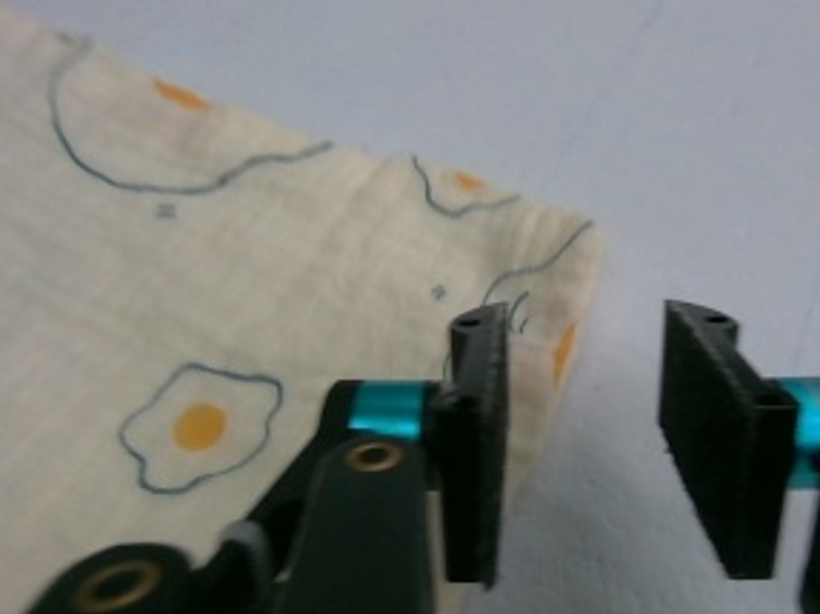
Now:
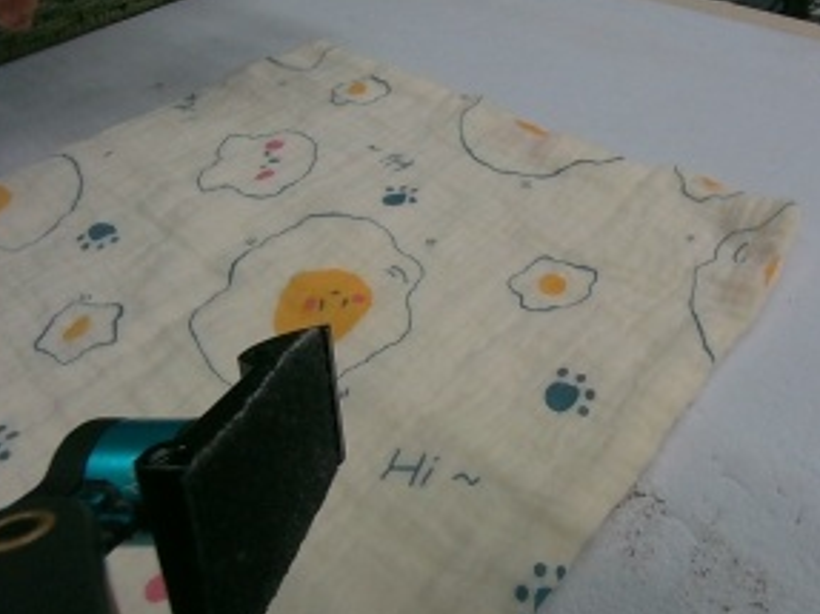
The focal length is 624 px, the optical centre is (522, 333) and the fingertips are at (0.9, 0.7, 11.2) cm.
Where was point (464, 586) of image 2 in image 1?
out of view
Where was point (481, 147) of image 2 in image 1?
[91, 138]
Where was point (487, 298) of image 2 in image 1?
[77, 477]
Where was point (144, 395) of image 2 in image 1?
out of view
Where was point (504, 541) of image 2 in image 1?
out of view
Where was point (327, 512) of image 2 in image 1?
out of view
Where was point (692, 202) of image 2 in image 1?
[443, 218]
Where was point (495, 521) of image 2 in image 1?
out of view
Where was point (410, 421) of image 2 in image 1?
out of view
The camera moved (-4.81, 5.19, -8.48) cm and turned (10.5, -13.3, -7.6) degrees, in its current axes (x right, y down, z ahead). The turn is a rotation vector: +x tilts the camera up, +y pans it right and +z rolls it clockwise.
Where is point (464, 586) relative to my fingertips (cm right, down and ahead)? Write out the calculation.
In image 1: out of view, so can't triangulate
Depth: about 14.7 cm
Right of the camera = (x - centre x) * depth / focal length = (464 - 522) * 14.7 / 624 = -1.4 cm
Down from the camera = (y - centre y) * depth / focal length = (586 - 333) * 14.7 / 624 = 6.0 cm
From the fingertips = (right, down, depth) - fingertips = (-1.4, 6.0, 14.7) - (0.9, 0.7, 11.2) = (-2.3, 5.3, 3.5) cm
If I closed now, would that point be between the fingertips? no
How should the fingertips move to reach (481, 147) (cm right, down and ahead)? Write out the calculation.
In image 1: (91, 138)
Lens distortion: small
Corrected for the turn = (91, 138) rotated by (-10.5, 13.3, 7.6) degrees = (308, 235)
Parallax in x = 308 - 481 = -173 px
Pixels from centre = 308 - 522 = -214 px
Depth = (focal length * move right - pixels from centre * move ahead) / parallax = (624 * (-4.81) - (-214) * (-8.48)) / (-173) = (-3001.44 - 1814.72) / (-173) = -4816.16 / (-173) = 27.8 cm
Right of the camera = (x - centre x) * depth / focal length = (481 - 522) * 27.8 / 624 = -1.8 cm
Down from the camera = (y - centre y) * depth / focal length = (147 - 333) * 27.8 / 624 = -8.3 cm
From the fingertips = (right, down, depth) - fingertips = (-1.8, -8.3, 27.8) - (0.9, 0.7, 11.2) = (-2.7, -9.0, 16.6) cm
If I closed now, would that point be between the fingertips? no
